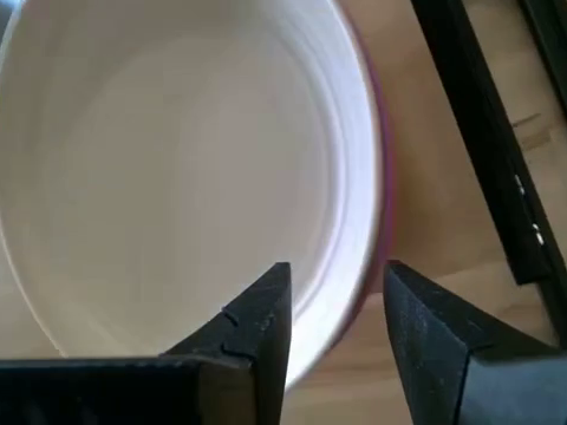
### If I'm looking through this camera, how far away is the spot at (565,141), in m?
Roughly 0.261m.

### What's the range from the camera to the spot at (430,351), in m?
Roughly 0.072m.

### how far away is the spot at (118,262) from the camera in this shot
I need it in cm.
Roughly 20.3cm.

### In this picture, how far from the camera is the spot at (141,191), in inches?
Roughly 8.1in.

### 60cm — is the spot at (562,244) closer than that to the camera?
Yes.

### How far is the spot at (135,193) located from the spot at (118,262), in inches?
Roughly 1.5in.

